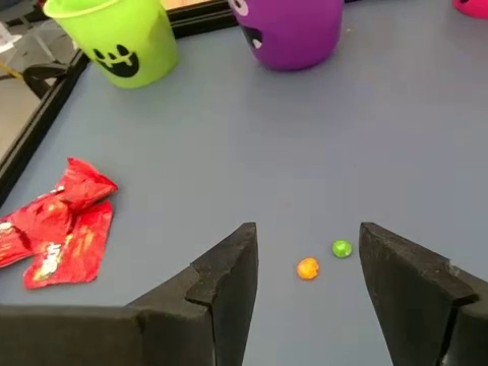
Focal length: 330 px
- For alignment with the orange-red candy wrapper @ 67,260, would you move the gripper left or right?
- left
- In the end effector's frame, what's the up/down move from the current aim to the lime green basket @ 119,29?
- up by 10.0 cm
- which way in the cam pic up or down so the jaws face the orange-red candy wrapper @ 67,260
- down
- What is the remaining forward travel for the fingers to reach the orange-red candy wrapper @ 67,260?
- around 16.2 cm
- How far should you strafe to line up with the lime green basket @ 119,29?
- left by 20.9 cm
